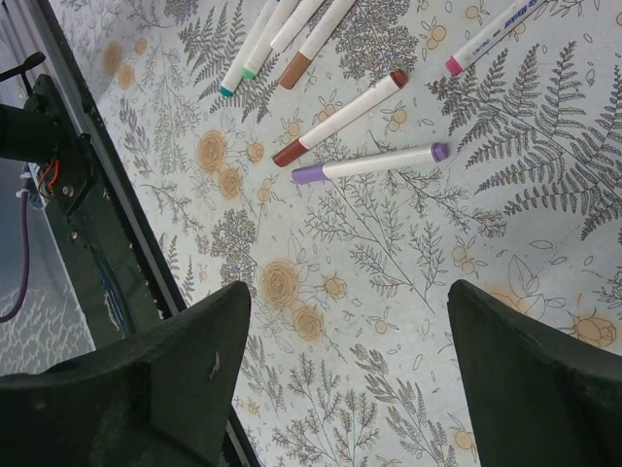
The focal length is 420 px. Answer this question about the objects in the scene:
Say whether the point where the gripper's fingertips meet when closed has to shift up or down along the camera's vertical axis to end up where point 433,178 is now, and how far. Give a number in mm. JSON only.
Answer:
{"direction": "up", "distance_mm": 57}

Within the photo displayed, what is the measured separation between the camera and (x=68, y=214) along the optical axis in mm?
549

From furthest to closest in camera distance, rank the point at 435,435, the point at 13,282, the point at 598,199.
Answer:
the point at 13,282 → the point at 435,435 → the point at 598,199

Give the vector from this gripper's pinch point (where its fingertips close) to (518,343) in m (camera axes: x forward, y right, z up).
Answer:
(-0.065, 0.030, -0.003)

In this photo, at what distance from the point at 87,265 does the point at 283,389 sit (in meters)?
0.31

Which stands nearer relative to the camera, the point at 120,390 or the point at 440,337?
the point at 120,390

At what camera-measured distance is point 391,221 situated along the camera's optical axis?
11.62 inches

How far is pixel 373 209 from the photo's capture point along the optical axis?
30.3cm

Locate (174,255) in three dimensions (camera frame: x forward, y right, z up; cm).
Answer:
(43.5, -13.5, -2.2)

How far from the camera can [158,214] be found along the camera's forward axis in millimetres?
451

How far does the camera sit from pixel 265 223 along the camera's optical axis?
0.36 metres

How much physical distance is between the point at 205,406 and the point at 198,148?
34.5 cm

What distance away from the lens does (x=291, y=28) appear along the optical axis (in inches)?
13.60

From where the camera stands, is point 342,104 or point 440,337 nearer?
point 440,337

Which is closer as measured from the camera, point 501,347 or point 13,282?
point 501,347

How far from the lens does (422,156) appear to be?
0.897 feet

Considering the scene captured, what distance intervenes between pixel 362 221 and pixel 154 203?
25.0 cm

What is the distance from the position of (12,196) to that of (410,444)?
0.66m

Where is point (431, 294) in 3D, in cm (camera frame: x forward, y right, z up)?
(27.5, 8.1, -4.1)

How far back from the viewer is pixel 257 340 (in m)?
0.36

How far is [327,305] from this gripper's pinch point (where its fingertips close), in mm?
179

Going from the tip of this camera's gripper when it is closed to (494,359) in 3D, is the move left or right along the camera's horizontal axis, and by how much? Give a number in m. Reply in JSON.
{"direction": "right", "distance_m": 0.031}

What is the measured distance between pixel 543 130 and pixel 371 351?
185 millimetres

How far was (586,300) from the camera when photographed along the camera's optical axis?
0.22 meters

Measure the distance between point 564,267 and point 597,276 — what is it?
17mm

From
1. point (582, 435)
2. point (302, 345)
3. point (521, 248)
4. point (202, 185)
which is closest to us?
point (582, 435)

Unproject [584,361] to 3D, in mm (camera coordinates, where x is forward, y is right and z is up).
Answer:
(71, 50, -23)
